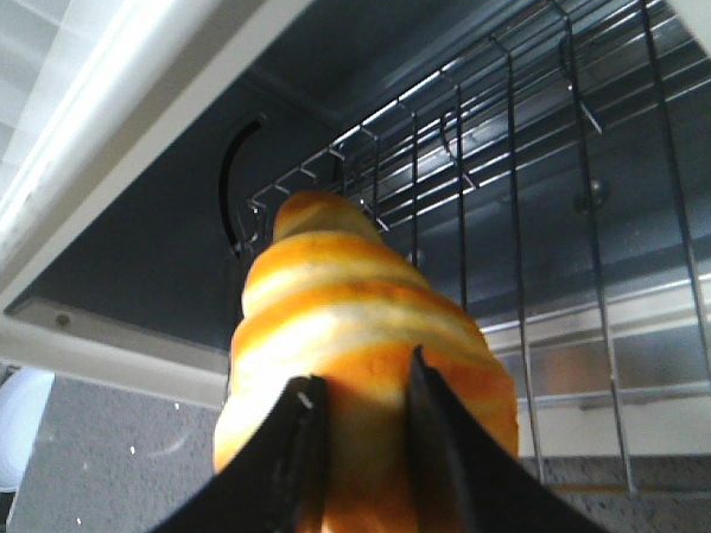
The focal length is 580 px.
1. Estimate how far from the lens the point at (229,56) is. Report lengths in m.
0.091 metres.
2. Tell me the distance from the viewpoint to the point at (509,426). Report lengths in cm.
12.5 centimetres.
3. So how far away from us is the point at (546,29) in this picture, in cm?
26.3 centimetres.
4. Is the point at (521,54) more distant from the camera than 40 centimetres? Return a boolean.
False
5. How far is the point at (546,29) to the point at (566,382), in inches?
6.3 inches.
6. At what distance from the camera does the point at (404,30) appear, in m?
0.309 metres.
